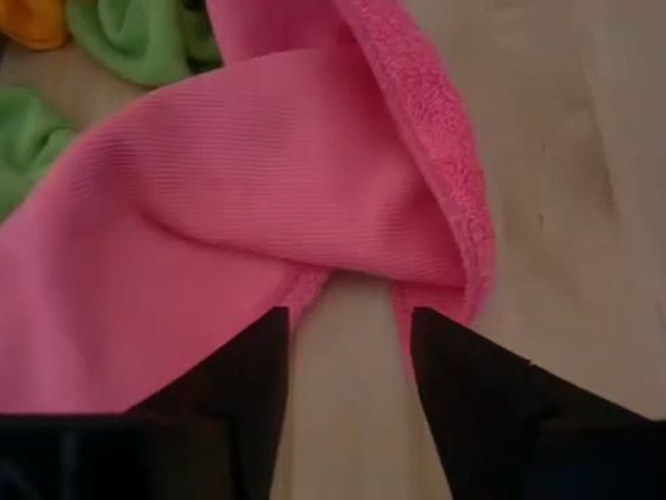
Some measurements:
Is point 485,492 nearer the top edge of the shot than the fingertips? No
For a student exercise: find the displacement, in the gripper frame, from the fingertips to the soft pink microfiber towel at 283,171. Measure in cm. Left 2.3 cm / up 2.6 cm / forward 8.0 cm
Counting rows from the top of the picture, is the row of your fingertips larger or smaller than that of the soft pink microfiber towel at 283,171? Larger
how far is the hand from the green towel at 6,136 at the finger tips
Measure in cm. Around 22.0 cm
